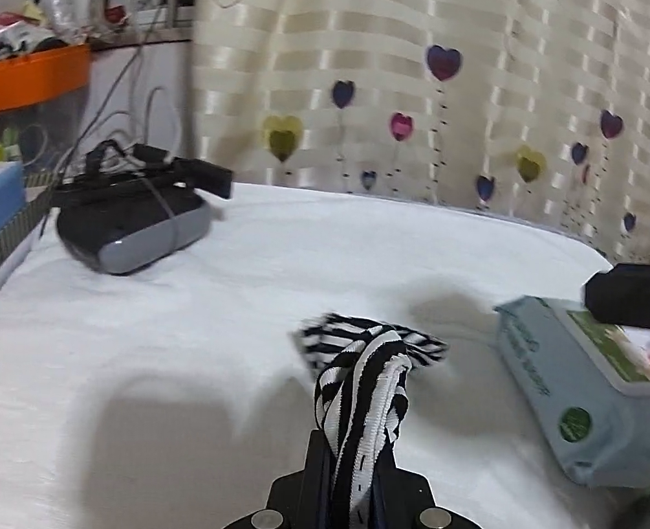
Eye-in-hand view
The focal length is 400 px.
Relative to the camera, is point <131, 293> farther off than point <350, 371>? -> Yep
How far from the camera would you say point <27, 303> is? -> About 10.6 in
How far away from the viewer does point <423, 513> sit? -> About 2.8 in
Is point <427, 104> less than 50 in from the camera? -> Yep
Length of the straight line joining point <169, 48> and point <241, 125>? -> About 9.5 in
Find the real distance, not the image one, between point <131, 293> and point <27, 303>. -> About 4.0 in
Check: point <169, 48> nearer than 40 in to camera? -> Yep
